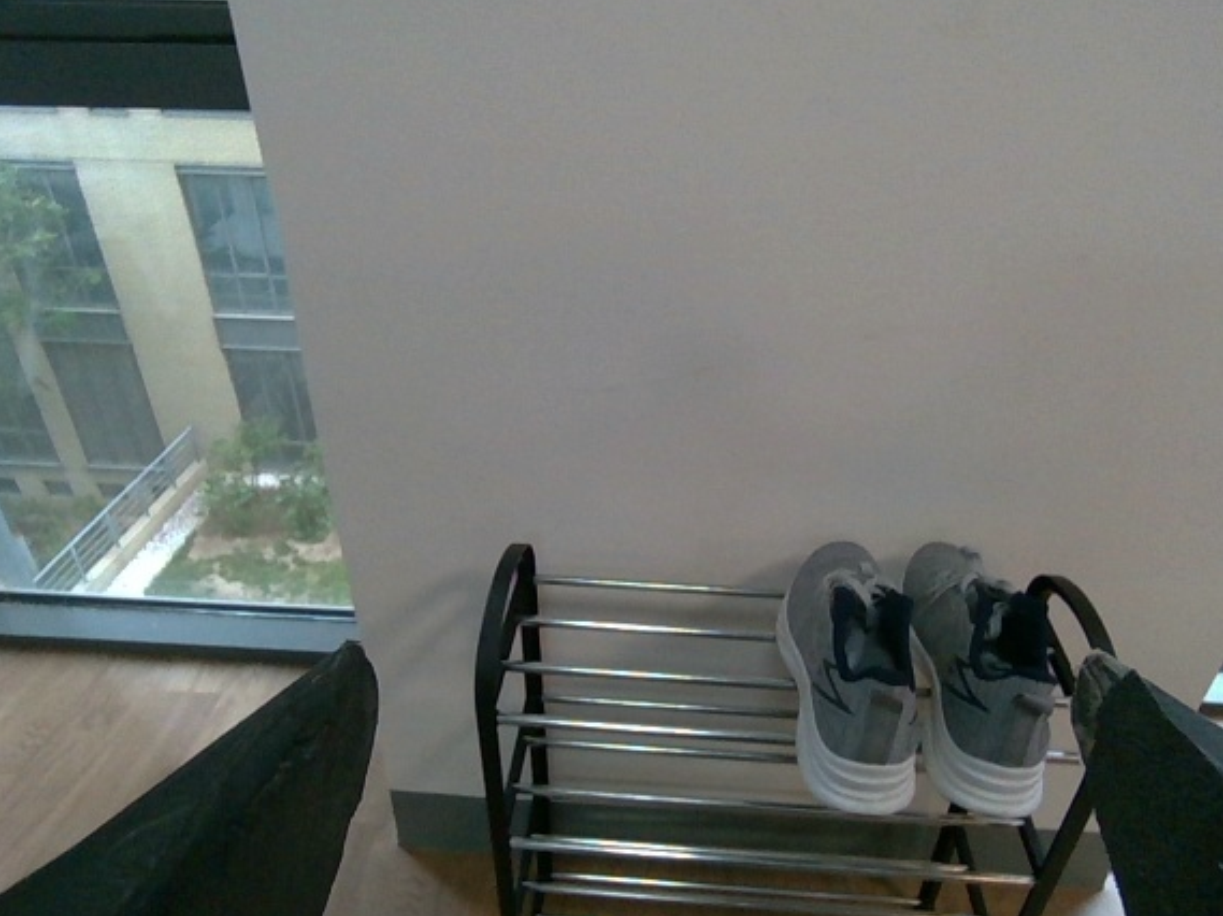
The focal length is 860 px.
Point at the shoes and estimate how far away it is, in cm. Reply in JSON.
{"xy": [854, 687], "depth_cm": 56.8}
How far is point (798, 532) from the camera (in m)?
0.730
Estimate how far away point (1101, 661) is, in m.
0.097
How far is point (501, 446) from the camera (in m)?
0.711
